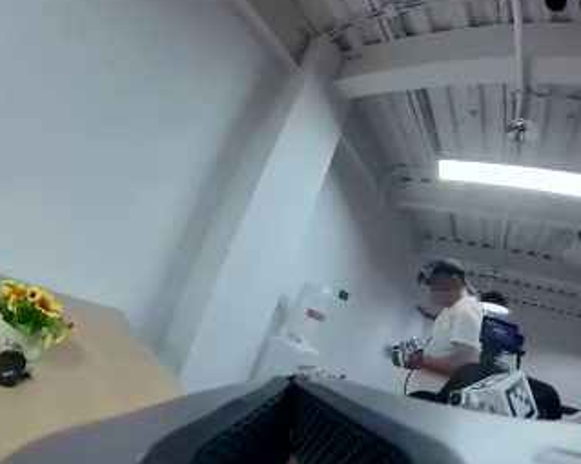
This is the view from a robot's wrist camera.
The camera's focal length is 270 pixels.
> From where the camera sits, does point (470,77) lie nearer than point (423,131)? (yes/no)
yes
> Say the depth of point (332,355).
Approximately 9.7 feet.
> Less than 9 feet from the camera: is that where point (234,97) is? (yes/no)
yes
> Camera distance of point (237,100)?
It's 5.1 feet away.
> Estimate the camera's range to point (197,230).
Its depth is about 4.9 feet.
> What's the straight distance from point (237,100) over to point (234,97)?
0.1 feet
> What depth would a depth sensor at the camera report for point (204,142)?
4.7 feet or so.
